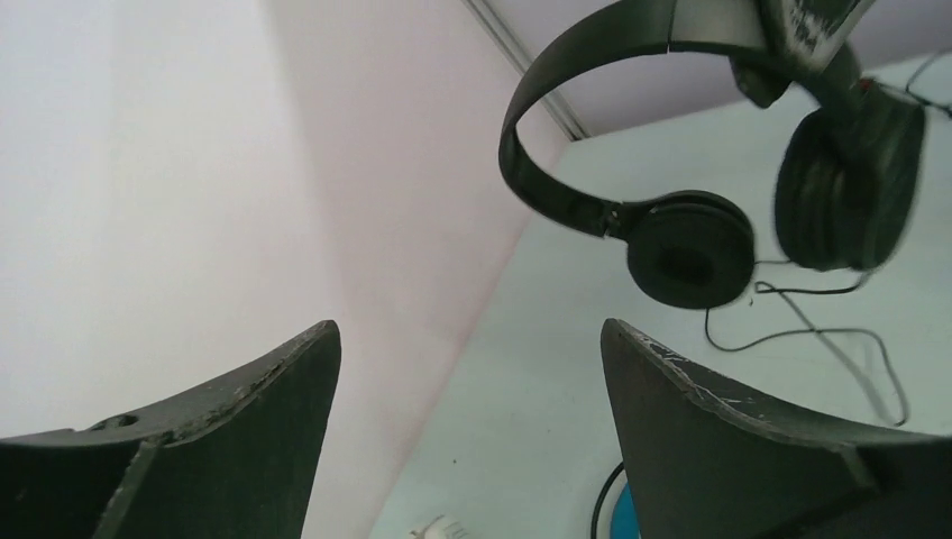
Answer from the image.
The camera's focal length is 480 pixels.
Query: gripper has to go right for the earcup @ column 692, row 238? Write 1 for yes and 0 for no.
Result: 1
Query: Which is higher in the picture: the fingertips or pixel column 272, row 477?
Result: The fingertips.
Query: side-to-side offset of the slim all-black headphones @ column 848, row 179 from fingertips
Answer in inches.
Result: Right 5.6 in.
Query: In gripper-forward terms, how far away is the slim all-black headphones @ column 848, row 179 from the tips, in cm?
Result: 6.0 cm.
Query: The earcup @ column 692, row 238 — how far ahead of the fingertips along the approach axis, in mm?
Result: 89 mm.
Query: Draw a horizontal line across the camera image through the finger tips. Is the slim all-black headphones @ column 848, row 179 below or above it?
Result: Above.
